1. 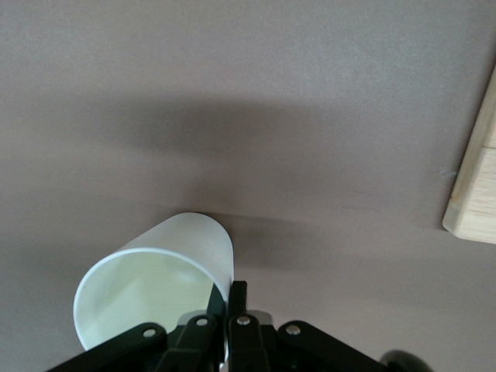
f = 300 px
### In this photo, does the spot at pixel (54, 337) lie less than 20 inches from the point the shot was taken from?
Yes

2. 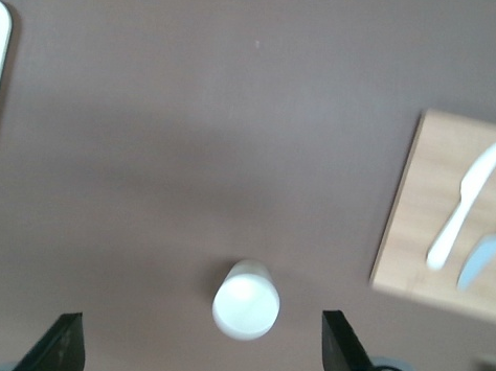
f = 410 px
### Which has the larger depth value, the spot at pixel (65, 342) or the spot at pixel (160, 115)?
Looks like the spot at pixel (160, 115).

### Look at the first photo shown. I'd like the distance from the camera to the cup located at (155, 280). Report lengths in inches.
Close to 7.7 inches.

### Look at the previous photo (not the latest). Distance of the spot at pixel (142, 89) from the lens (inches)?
Around 7.1 inches.

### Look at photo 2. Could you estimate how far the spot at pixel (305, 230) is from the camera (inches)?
About 21.8 inches from the camera.

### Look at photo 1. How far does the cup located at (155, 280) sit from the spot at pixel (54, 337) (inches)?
That's roughly 4.9 inches.

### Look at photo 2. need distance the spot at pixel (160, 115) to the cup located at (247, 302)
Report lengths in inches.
I get 10.5 inches.

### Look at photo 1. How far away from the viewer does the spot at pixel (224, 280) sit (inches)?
The camera is 5.7 inches from the spot at pixel (224, 280).

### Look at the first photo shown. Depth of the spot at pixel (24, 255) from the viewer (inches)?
It's 8.8 inches away.

